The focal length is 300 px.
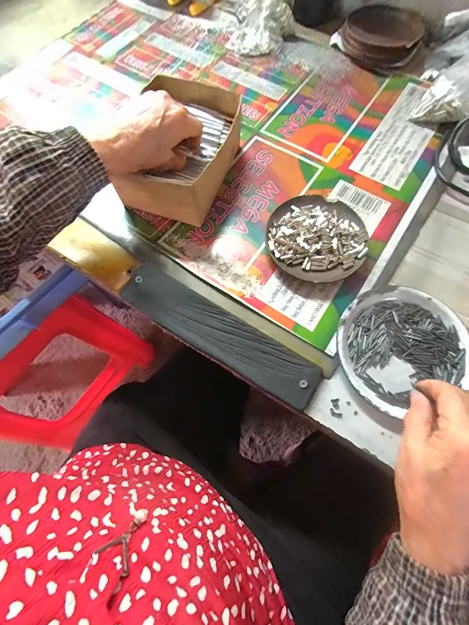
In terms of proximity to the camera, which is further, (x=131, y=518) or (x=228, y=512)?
(x=228, y=512)

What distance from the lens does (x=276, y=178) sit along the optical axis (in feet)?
1.313

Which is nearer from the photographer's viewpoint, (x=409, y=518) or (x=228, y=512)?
(x=409, y=518)

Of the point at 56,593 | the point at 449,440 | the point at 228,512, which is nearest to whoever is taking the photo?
the point at 56,593

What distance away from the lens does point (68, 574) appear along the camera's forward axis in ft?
0.638

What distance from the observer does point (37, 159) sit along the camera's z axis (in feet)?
0.835

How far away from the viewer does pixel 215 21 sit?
1.717 ft

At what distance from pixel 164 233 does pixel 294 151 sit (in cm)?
21.2

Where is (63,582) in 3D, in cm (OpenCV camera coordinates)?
(-10.6, 16.8, 18.9)

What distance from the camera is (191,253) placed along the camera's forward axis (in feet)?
1.180

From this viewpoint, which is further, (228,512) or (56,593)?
(228,512)

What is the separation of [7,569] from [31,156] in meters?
0.294

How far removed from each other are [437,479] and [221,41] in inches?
25.68

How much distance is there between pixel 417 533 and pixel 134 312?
36.93 inches

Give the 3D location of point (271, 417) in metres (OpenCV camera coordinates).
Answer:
(0.111, 0.314, 0.907)

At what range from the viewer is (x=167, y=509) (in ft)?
0.954

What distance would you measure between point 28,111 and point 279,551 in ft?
2.734

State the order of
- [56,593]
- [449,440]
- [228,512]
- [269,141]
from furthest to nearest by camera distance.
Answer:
[269,141], [228,512], [449,440], [56,593]

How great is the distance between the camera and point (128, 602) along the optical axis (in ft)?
0.647

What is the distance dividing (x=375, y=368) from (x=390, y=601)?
0.584 feet

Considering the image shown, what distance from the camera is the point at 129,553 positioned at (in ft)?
0.747

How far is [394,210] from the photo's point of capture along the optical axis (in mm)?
381

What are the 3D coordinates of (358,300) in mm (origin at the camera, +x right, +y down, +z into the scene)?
(132, -13, 324)
